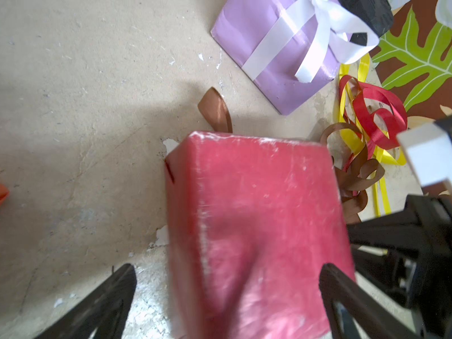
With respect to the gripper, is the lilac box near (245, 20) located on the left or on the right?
right
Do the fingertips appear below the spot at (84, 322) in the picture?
no
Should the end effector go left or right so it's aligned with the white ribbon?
right
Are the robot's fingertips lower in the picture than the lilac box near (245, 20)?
yes
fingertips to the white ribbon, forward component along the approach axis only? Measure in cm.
17.9 cm
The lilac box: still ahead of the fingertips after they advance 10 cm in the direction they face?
yes
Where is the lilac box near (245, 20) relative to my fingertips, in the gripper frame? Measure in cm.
1.6 cm right; 12.7 cm up; 18.1 cm forward
